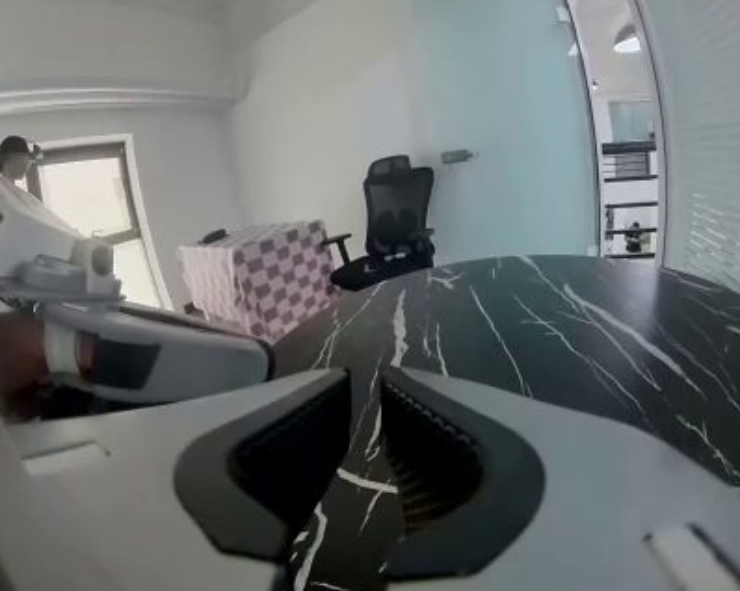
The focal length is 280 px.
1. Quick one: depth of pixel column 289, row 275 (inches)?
About 60.4 in
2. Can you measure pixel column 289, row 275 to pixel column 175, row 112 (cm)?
About 229.8 cm
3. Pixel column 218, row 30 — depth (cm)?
About 197.3 cm
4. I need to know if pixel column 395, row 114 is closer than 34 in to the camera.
No
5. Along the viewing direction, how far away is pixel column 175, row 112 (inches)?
About 81.8 in
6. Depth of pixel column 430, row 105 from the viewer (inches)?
About 59.3 in
